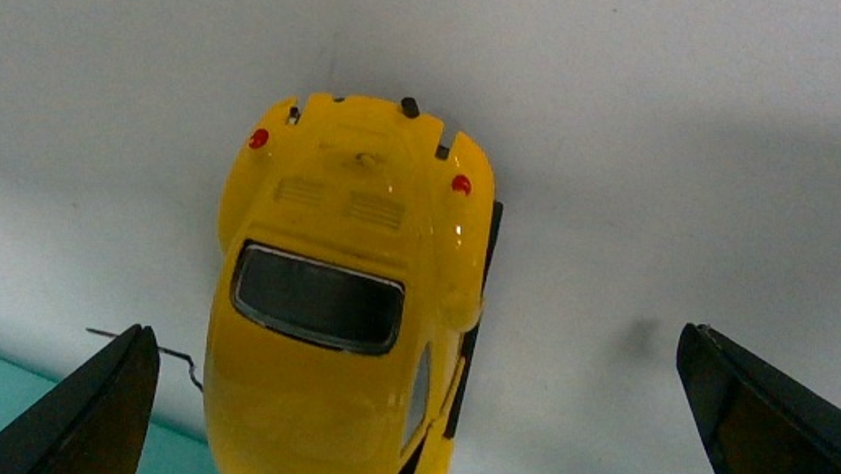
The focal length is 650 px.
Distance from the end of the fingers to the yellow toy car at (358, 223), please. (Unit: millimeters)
23
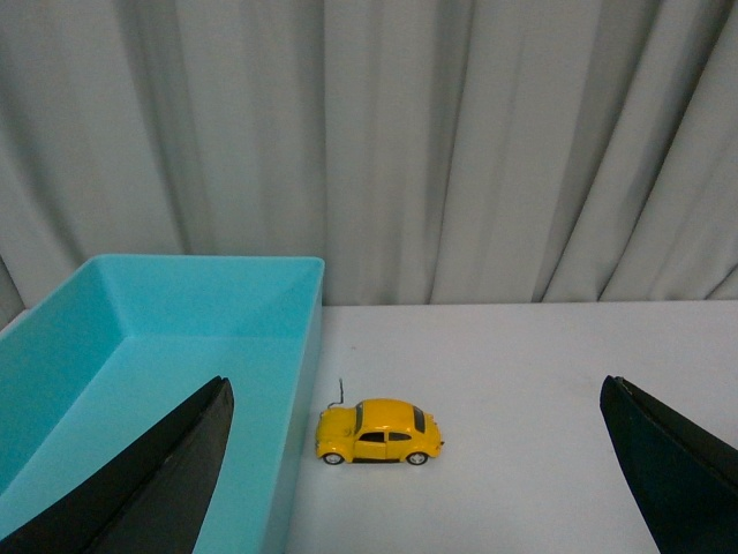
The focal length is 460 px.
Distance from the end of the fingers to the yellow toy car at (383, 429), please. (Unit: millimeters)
279
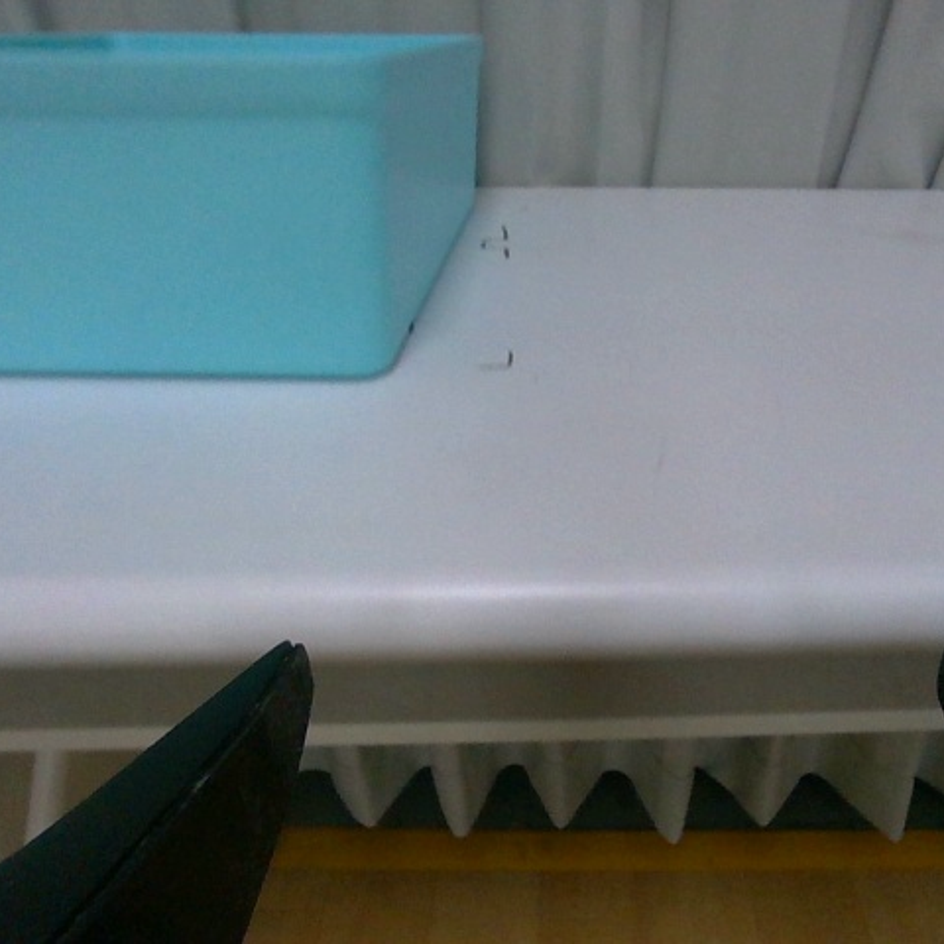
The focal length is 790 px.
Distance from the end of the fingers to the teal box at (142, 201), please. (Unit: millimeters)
264
